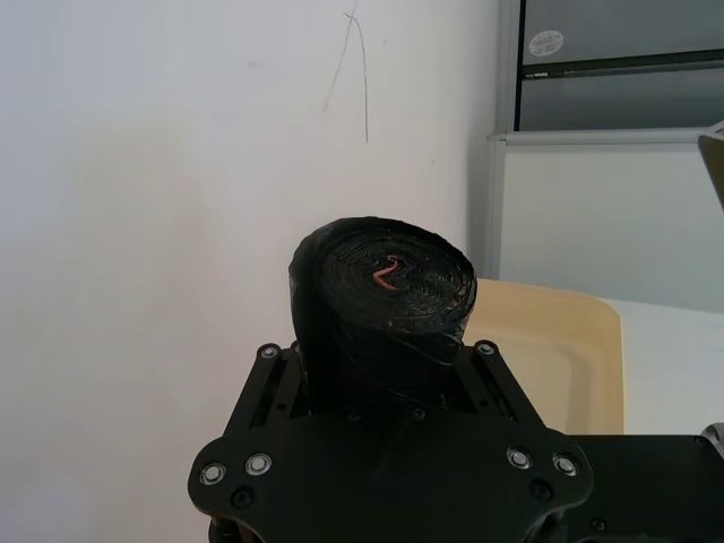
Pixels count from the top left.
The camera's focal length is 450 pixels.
the garbage bag at column 379, row 294 observed depth (centimetres) ... 12.9
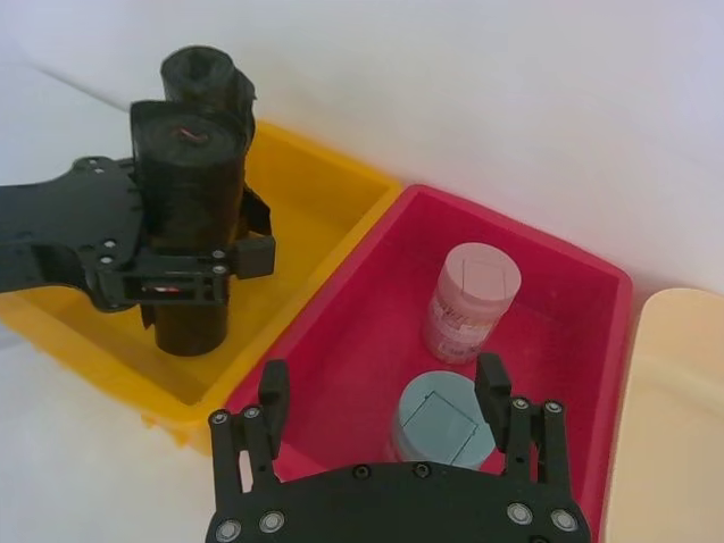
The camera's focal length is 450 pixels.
the pink bottle at column 471, row 299 observed depth (centimetres) ... 27.6
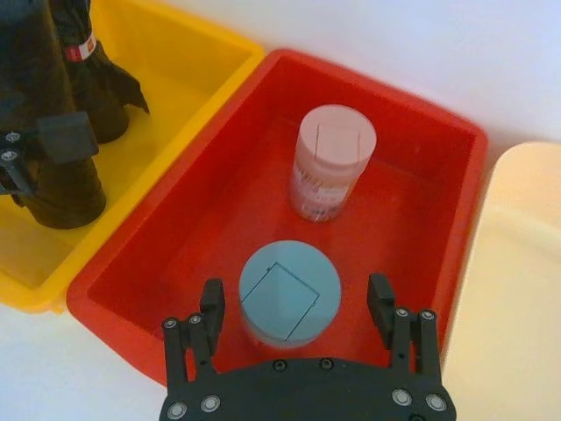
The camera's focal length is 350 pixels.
the blue-lidded jar at column 289, row 294 observed depth (centimetres) ... 16.5
